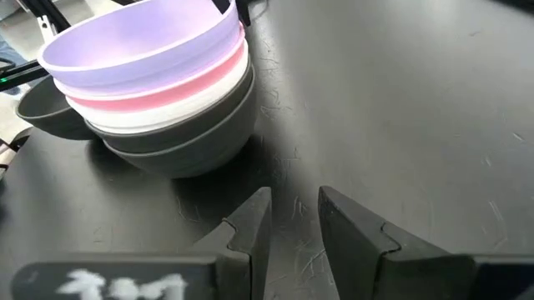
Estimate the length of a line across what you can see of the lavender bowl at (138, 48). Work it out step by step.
Actual span: about 12.1 cm
Edges: (51, 74), (237, 17)
Span in the image = sqrt((237 - 51)^2 + (74 - 17)^2) = 195 px
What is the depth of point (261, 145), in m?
0.283
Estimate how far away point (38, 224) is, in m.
0.289
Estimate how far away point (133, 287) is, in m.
0.036
